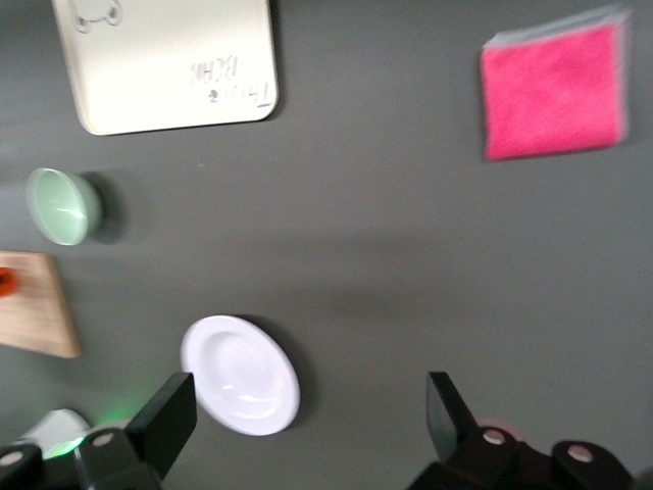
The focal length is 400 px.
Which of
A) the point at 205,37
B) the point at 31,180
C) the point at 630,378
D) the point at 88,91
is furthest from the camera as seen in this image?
the point at 31,180

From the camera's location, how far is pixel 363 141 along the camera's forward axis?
486mm

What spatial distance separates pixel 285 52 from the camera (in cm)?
49.4

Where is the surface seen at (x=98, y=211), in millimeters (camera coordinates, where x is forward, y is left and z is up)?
(683, 403, 60)

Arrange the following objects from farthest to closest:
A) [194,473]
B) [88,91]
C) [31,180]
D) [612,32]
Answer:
1. [194,473]
2. [31,180]
3. [88,91]
4. [612,32]

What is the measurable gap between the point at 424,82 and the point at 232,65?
0.849 ft

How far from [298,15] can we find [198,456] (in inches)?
32.10

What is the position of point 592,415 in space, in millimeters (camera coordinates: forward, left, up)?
(469, -315, -203)

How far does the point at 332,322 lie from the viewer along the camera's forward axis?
1.901ft

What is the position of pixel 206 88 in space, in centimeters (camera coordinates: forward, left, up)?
(55.1, 17.3, 22.2)

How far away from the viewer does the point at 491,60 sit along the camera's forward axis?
39.7 centimetres

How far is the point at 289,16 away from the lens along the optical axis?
479 millimetres

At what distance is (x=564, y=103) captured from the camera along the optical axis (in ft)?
1.25

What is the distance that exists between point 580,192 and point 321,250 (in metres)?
0.31

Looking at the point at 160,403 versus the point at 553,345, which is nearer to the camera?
the point at 160,403

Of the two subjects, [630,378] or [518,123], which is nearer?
[518,123]

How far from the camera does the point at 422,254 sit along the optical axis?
49.6 cm

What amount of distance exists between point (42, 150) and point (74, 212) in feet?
0.46

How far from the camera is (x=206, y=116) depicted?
1.849 ft

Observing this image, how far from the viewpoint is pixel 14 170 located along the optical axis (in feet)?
2.54

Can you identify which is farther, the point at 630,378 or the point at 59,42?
the point at 59,42

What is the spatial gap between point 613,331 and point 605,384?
68 mm

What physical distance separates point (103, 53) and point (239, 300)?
437mm
